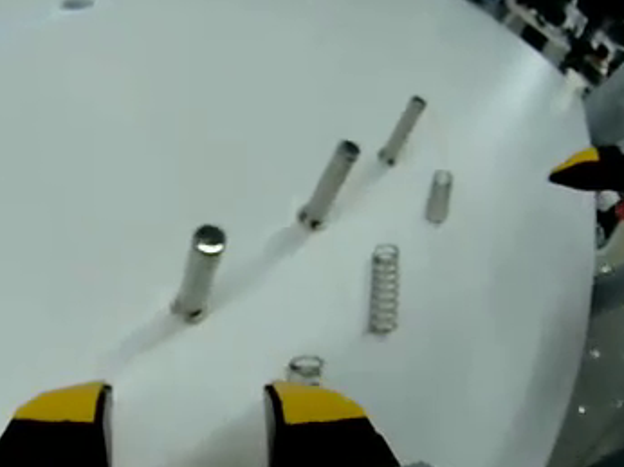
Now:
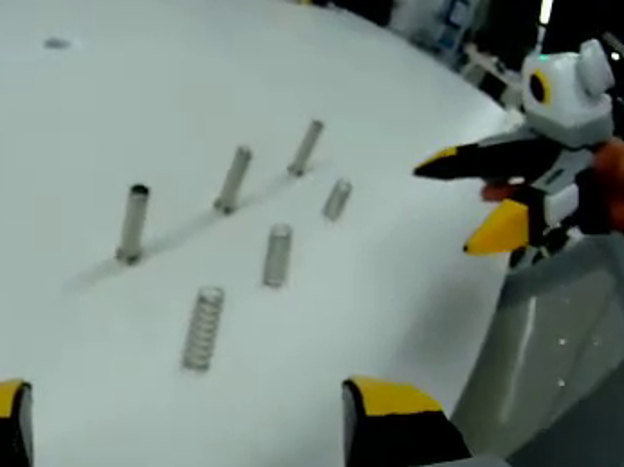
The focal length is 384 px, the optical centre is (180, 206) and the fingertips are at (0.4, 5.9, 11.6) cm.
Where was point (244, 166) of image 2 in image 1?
[346, 167]
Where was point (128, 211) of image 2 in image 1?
[192, 259]
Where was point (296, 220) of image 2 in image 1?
[397, 232]
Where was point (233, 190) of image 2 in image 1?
[328, 199]
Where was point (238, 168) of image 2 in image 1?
[339, 170]
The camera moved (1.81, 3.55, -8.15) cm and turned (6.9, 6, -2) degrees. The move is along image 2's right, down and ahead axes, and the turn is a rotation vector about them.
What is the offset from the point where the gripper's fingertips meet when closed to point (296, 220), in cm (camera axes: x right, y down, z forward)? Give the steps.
Match in image 1: (397, 232)
Lens distortion: significant, but it mostly cancels in the depth
Corrected for the turn = (397, 232) rotated by (-6.9, -6, 2) degrees = (348, 283)
Disparity in y = 283 - 220 = 63 px
Pixels from centre = 283 - 206 = 77 px
Depth = (focal length * move down - pixels from centre * move ahead) / disparity = (384 * 3.55 - 77 * (-8.15)) / 63 = (1363.2 - (-627.55)) / 63 = 1990.75 / 63 = 31.6 cm
Right of the camera ≈ 9.9 cm
Down from the camera ≈ 1.2 cm
From the fingertips = (right, down, depth) - fingertips = (9.9, 1.2, 31.6) - (0.4, 5.9, 11.6) = (9.5, -4.7, 20.0) cm
Would the fingertips close on that exact spot? no
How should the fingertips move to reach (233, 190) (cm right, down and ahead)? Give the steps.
Match in image 1: (328, 199)
Lens distortion: small
Corrected for the turn = (328, 199) rotated by (-6.9, -6, 2) degrees = (283, 249)
Disparity in y = 249 - 190 = 59 px
Pixels from centre = 249 - 206 = 43 px
Depth = (focal length * move down - pixels from centre * move ahead) / disparity = (384 * 3.55 - 43 * (-8.15)) / 59 = (1363.2 - (-350.45)) / 59 = 1713.65 / 59 = 29.0 cm
Right of the camera = (x - centre x) * depth / focal length = (233 - 180) * 29.0 / 384 = 4.0 cm
Down from the camera = (y - centre y) * depth / focal length = (190 - 206) * 29.0 / 384 = -1.2 cm
From the fingertips = (right, down, depth) - fingertips = (4.0, -1.2, 29.0) - (0.4, 5.9, 11.6) = (3.6, -7.1, 17.4) cm
Would the fingertips close on that exact spot? no
